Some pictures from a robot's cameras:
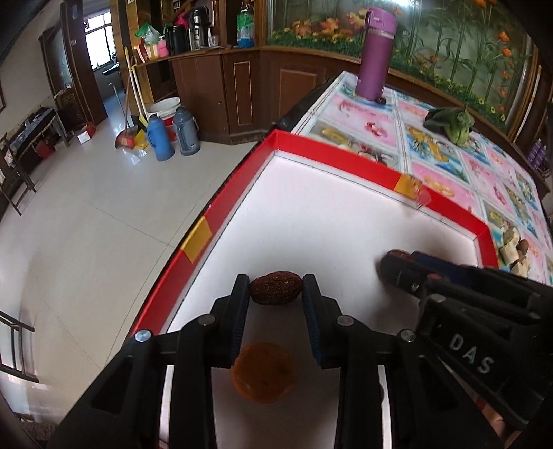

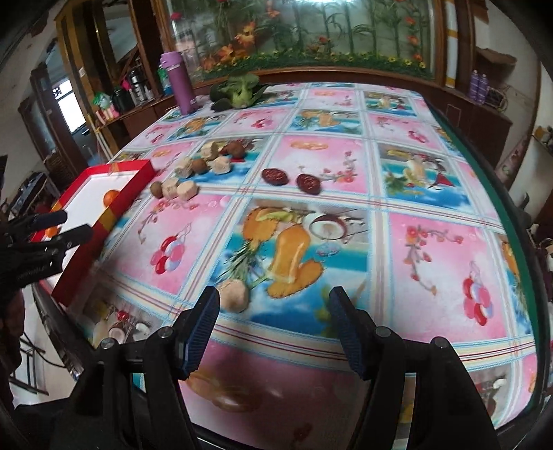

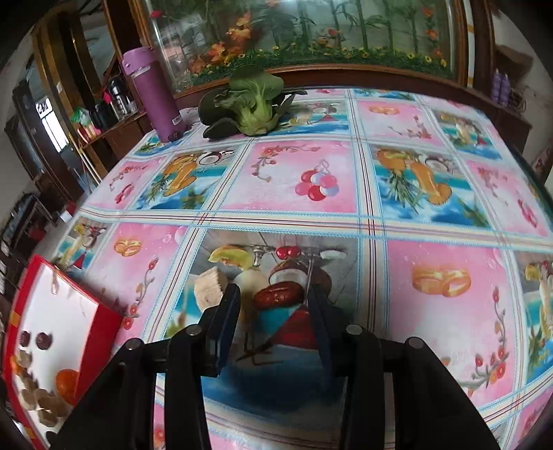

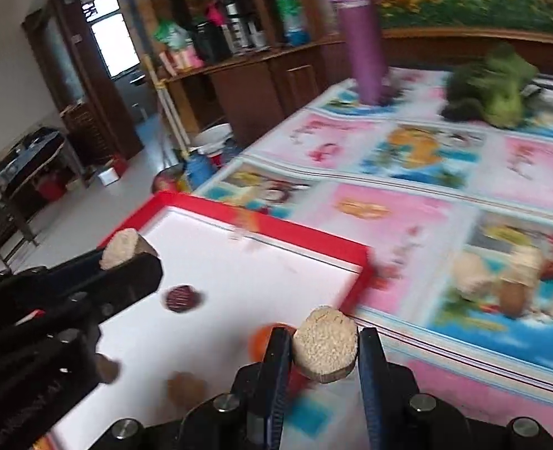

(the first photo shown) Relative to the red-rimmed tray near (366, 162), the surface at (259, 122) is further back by 1249 millimeters.
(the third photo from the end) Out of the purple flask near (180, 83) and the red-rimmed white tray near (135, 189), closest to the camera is the red-rimmed white tray.
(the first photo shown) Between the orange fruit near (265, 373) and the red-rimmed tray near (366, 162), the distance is 180 millimeters.
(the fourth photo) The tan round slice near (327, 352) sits 110 millimeters from the camera.
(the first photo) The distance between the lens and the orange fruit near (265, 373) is 79 millimeters.
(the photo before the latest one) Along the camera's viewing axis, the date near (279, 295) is 125 millimeters out.
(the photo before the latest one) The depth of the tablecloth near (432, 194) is 160 millimeters.
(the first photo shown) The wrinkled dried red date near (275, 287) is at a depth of 114 millimeters.
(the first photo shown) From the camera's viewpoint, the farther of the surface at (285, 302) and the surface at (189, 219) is the surface at (189, 219).
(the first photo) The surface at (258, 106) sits 1319 millimeters from the camera.
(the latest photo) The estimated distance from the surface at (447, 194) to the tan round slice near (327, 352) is 233 millimeters.
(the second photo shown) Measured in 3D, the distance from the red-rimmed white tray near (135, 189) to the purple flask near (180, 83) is 428 millimeters.
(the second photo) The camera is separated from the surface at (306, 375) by 110 millimeters.
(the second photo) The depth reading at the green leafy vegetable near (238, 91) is 418 millimeters.
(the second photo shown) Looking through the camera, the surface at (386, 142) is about 274 millimeters away.
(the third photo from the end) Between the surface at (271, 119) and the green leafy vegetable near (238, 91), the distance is 149 millimeters.
